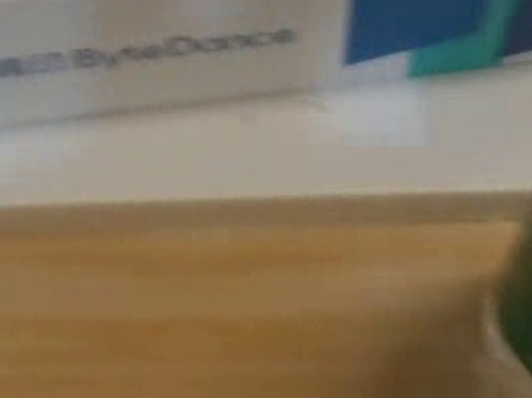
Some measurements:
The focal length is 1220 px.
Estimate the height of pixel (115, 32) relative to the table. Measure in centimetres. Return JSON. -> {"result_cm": 5.3}
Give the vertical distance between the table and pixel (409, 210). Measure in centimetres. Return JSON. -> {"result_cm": 1.5}
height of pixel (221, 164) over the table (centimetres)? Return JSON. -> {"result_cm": 0.0}
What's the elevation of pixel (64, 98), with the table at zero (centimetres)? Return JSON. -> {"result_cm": 1.5}
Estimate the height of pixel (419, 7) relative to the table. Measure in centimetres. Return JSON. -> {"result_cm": 4.7}
